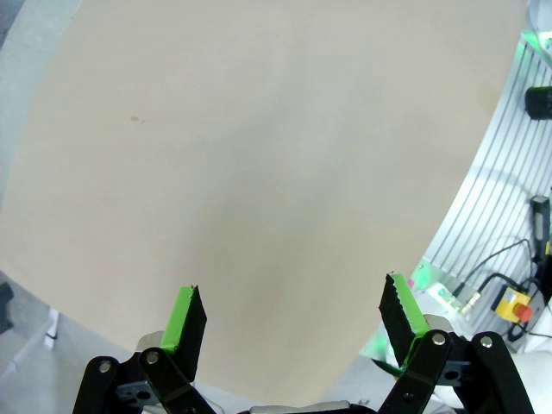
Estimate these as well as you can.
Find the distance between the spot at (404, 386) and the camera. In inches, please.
around 2.9 inches
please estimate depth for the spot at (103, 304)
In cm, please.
around 40.3 centimeters
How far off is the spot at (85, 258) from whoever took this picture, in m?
around 0.386 meters
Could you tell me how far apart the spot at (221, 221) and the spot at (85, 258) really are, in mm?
around 209 millimeters
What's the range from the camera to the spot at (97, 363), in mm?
around 88 millimeters
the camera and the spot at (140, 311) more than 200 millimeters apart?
yes
